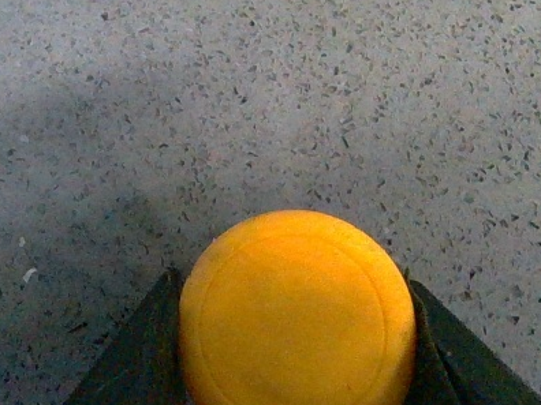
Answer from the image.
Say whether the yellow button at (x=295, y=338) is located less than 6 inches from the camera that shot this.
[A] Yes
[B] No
[A] Yes
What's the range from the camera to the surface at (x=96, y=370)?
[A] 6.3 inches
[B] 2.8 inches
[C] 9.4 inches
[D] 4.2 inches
[B] 2.8 inches
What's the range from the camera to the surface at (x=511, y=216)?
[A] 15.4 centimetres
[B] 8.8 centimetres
[A] 15.4 centimetres
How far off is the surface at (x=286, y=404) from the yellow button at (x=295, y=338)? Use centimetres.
0.9 centimetres
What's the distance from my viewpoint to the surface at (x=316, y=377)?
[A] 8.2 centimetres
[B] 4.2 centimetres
[A] 8.2 centimetres
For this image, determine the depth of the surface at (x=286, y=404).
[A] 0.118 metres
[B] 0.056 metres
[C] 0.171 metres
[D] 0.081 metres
[D] 0.081 metres
